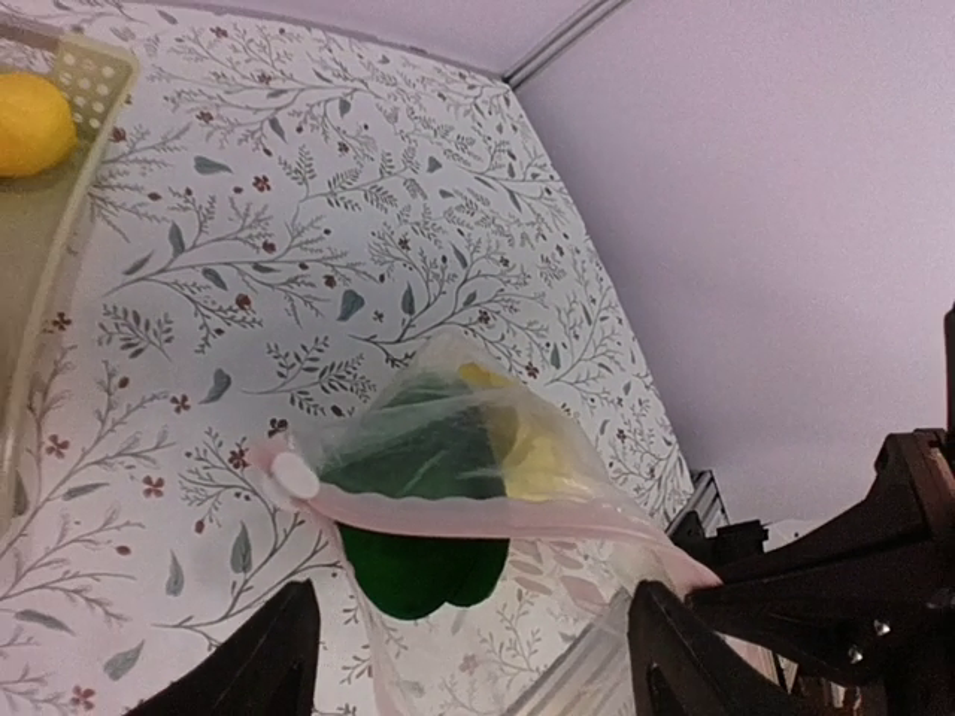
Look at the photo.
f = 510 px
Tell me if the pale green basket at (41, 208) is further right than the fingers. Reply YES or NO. NO
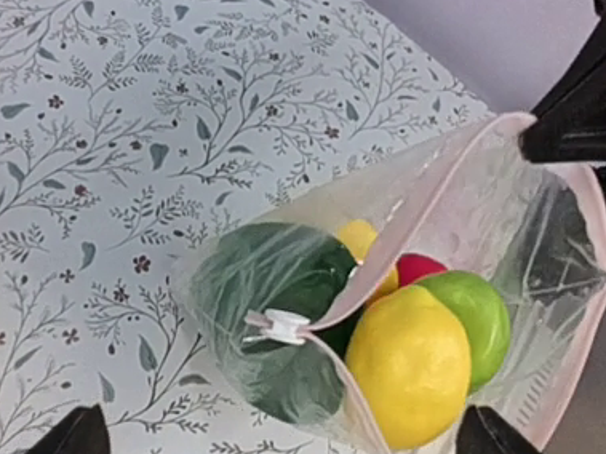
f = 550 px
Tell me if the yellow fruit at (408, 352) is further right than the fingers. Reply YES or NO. YES
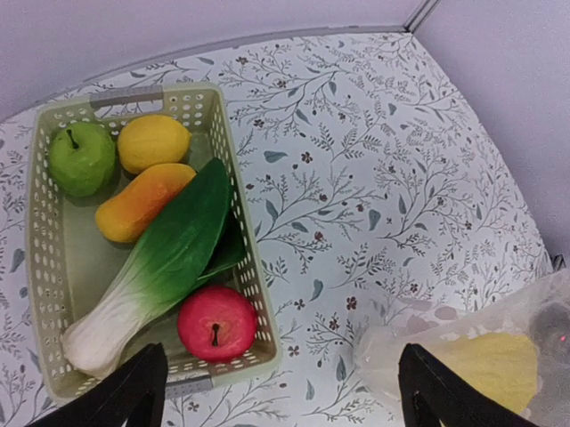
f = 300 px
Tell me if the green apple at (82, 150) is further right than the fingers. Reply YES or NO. NO
